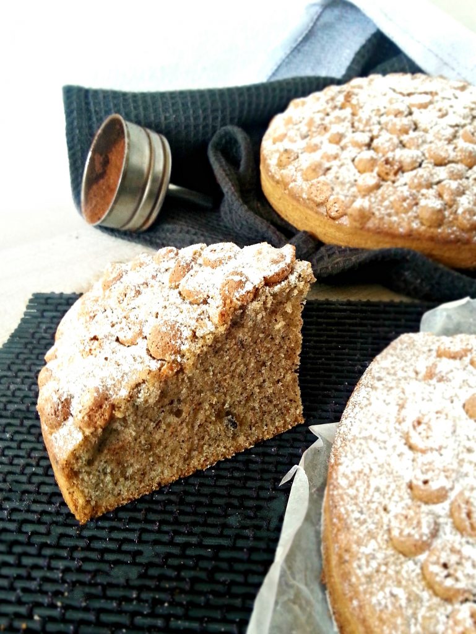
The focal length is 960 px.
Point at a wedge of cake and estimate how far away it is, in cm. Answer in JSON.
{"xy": [171, 368], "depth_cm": 29.6}
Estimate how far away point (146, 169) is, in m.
0.408
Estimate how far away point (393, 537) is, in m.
0.260
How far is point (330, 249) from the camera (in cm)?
38.7
